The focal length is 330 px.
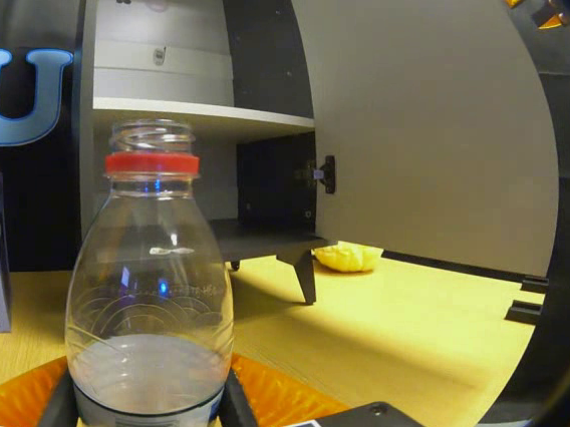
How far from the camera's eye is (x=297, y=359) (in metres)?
0.369

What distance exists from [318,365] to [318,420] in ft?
1.018

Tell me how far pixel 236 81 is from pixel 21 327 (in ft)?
2.348

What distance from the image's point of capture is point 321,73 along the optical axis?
0.479 meters

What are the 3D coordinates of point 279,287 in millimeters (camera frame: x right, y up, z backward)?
(-4, -162, -625)

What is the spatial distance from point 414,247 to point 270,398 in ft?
1.089

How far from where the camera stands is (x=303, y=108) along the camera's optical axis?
1.751ft

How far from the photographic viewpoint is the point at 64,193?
2.006ft

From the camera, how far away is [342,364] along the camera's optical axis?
14.24 inches

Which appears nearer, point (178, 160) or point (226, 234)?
point (178, 160)

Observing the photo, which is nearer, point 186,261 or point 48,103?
point 186,261

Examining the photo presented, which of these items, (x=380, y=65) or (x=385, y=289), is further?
(x=385, y=289)

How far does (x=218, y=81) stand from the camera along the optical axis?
0.681m

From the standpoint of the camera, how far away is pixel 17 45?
1.576 feet

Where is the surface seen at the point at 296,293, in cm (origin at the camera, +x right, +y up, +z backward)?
(3.0, -16.9, -60.1)

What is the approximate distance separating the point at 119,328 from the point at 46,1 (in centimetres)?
99.7

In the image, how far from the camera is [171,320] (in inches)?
3.35
